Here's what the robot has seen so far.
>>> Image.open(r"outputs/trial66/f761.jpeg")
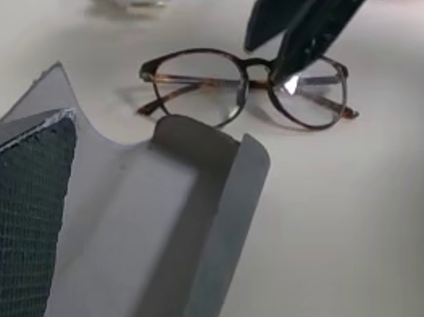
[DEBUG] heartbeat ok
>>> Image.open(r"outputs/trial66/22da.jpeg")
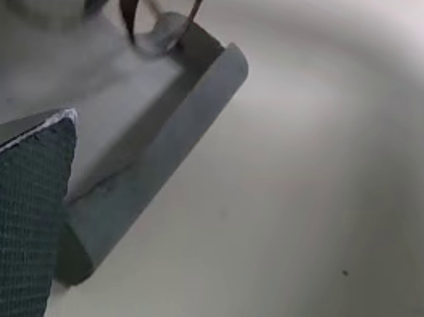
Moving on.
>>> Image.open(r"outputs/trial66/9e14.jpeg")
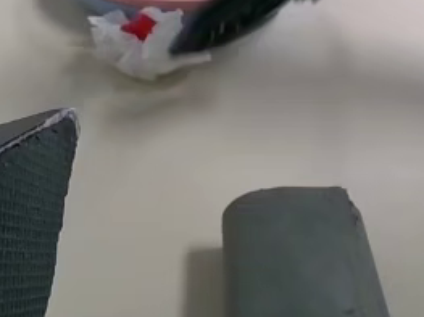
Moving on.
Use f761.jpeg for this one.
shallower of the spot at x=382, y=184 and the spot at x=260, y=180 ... The spot at x=260, y=180
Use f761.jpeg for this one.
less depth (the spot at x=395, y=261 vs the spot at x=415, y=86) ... The spot at x=395, y=261
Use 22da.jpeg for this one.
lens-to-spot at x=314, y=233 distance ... 29.9 centimetres
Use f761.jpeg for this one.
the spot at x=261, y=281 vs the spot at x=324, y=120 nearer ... The spot at x=261, y=281
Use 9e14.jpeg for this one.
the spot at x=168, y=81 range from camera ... 39.3 centimetres
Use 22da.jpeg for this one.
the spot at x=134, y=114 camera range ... 31.1 centimetres
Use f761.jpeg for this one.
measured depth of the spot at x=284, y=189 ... 31.6 centimetres
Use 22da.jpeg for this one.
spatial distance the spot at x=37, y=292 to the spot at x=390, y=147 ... 30.3 centimetres
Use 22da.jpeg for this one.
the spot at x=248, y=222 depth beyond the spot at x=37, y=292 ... 20.0 centimetres
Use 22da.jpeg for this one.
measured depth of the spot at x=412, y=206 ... 33.6 centimetres
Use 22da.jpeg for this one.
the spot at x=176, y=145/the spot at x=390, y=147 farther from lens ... The spot at x=390, y=147
